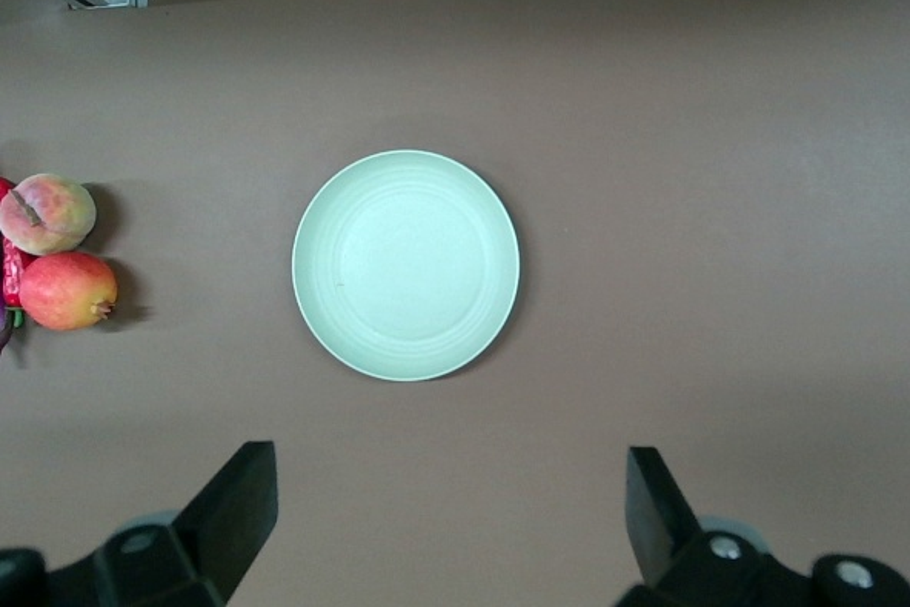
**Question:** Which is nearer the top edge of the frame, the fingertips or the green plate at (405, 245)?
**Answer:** the green plate at (405, 245)

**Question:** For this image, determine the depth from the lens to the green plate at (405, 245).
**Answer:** about 60.2 centimetres

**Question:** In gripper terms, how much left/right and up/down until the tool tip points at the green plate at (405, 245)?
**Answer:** 7.7 centimetres left, 0.4 centimetres up

